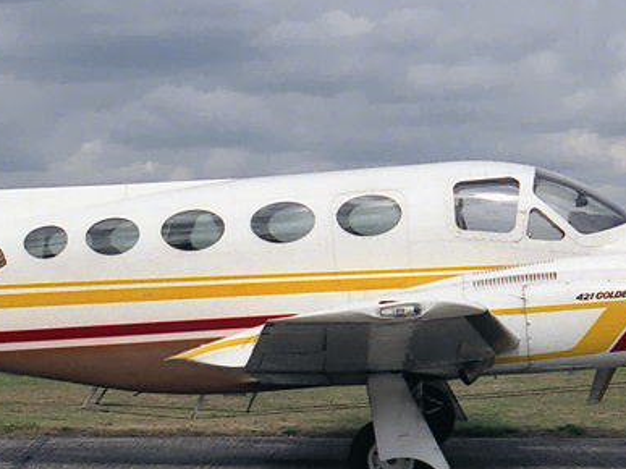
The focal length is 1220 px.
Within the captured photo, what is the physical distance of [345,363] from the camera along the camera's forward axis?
33.2 feet

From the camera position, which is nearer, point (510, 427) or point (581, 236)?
point (581, 236)

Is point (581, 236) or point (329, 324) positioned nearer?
point (329, 324)

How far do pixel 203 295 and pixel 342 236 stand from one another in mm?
1400

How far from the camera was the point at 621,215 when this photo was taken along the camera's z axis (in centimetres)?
1136

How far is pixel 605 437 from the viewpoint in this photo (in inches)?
557

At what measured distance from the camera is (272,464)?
39.3ft

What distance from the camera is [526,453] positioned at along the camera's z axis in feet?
41.9

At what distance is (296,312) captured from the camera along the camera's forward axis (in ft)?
36.5

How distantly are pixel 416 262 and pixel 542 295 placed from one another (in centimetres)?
134

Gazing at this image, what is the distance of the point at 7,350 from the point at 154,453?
213 centimetres

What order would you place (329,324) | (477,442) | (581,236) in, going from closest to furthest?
(329,324) < (581,236) < (477,442)

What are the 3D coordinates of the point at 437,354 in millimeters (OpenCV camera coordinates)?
(1026, 1000, 10054)

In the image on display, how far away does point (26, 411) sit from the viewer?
54.2 feet

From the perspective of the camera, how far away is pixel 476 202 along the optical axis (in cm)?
1105

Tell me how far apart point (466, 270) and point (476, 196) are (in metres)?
0.69

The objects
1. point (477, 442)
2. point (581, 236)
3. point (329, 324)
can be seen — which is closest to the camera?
point (329, 324)

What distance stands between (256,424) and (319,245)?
15.7ft

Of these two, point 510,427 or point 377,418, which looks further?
point 510,427

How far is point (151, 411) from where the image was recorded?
16510mm

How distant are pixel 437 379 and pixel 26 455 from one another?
4.69 meters

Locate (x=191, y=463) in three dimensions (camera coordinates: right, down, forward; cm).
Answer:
(-122, 231, 1211)

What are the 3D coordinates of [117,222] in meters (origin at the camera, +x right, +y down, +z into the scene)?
(-1.85, -0.11, 11.48)
